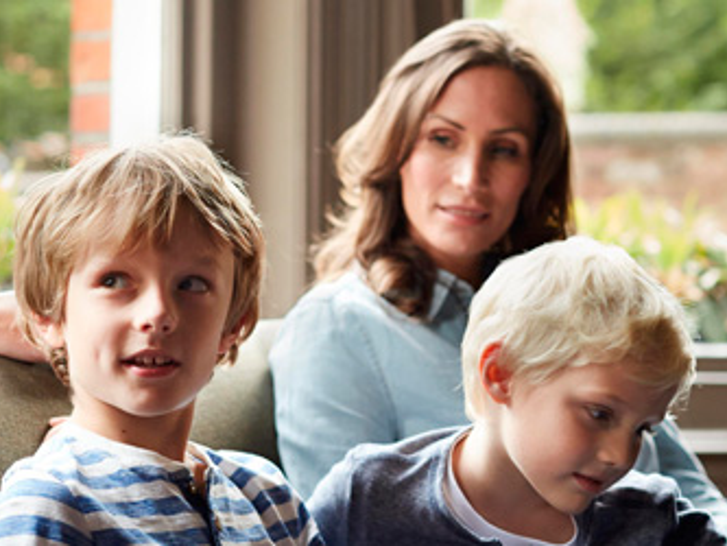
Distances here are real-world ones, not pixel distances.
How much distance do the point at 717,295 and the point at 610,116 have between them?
568mm

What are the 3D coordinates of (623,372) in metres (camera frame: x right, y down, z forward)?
(0.27, 0.10, 1.36)

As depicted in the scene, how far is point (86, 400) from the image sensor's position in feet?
4.13

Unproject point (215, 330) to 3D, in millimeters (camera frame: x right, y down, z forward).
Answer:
(-150, 59, 1273)

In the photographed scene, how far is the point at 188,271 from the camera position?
1.25m

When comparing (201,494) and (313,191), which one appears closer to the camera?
(201,494)

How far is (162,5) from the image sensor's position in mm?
2485

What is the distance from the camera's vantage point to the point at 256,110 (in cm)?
255

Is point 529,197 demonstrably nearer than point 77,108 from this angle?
Yes

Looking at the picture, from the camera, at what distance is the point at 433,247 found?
199 centimetres

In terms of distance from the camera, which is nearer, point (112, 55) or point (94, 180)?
point (94, 180)

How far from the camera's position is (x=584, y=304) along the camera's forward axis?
1.39 metres

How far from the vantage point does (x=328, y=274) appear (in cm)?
206

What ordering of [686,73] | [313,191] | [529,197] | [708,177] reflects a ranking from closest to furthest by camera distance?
[529,197] < [313,191] < [708,177] < [686,73]

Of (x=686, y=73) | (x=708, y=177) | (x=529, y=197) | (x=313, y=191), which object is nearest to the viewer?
(x=529, y=197)

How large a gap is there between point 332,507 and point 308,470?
240mm

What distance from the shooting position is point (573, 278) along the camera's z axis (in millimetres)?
1419

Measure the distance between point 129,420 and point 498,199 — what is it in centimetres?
83

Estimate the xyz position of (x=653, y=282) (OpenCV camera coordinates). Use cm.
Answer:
(33, 1, 145)

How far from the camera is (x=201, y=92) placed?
250cm

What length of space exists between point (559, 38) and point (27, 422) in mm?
2143

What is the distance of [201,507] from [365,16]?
1490 mm

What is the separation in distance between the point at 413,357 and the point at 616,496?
16.0 inches
